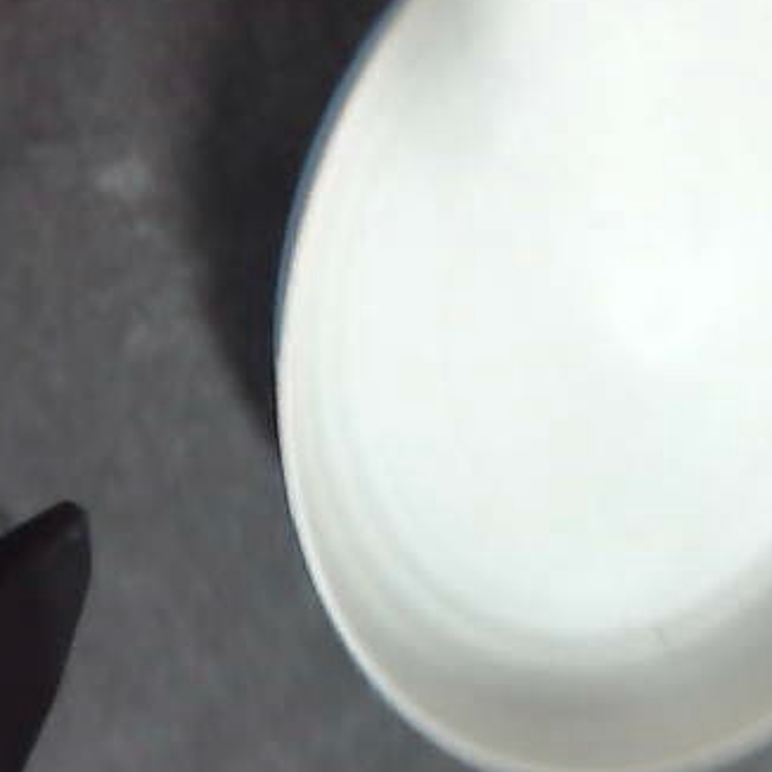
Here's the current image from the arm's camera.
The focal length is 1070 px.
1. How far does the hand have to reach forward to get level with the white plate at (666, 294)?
Around 12.6 cm.
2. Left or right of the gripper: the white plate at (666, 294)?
Right.
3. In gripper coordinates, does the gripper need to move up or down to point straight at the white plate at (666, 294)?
Down.
